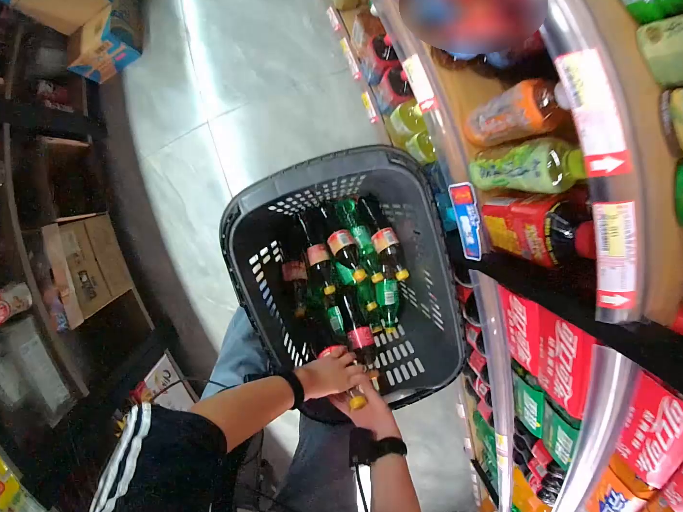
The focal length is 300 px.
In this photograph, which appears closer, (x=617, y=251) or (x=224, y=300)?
(x=617, y=251)

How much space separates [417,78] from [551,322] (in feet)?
1.368

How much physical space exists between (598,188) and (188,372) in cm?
118.3

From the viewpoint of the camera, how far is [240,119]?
2.855ft

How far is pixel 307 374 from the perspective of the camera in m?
0.440

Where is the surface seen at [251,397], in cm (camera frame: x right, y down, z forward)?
(-10.5, 16.1, 30.2)

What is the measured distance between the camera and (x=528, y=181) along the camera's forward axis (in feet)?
0.938

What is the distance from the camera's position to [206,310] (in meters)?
0.927

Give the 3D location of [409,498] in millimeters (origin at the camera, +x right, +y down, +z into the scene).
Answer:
(94, 371, 332)

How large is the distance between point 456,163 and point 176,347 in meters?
1.032

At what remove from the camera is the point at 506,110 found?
0.933ft

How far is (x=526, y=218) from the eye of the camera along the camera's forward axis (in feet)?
1.018

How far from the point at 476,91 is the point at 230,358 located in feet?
2.161

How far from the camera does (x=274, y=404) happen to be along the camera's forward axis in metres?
0.332

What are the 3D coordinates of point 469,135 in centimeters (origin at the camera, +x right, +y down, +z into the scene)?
(19.3, -18.6, 40.0)

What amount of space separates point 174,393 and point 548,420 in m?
1.014

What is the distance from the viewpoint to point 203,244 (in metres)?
0.898

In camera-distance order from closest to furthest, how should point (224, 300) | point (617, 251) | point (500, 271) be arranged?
point (617, 251), point (500, 271), point (224, 300)

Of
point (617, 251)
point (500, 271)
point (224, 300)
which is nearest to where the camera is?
point (617, 251)

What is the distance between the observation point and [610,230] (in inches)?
6.37

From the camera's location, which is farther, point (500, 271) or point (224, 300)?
point (224, 300)

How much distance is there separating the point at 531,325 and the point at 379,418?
293mm
